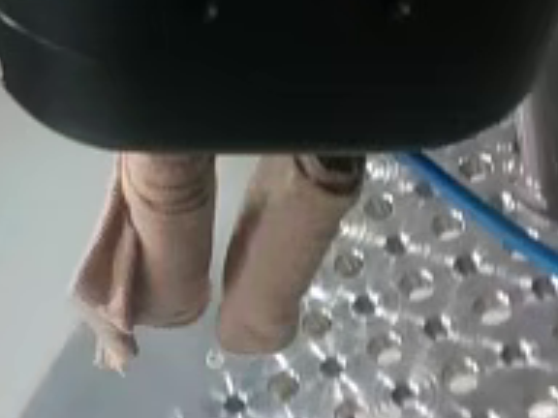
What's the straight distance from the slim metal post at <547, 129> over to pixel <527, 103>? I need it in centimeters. Around 1.0 cm, point to point.
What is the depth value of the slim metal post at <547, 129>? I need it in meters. Around 0.220 m.
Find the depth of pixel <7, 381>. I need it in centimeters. Close to 109.8 cm.
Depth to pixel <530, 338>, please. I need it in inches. The depth is 8.9 in.
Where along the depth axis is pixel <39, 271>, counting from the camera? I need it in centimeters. 118.4 cm or so.
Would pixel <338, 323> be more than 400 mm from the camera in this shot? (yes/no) no
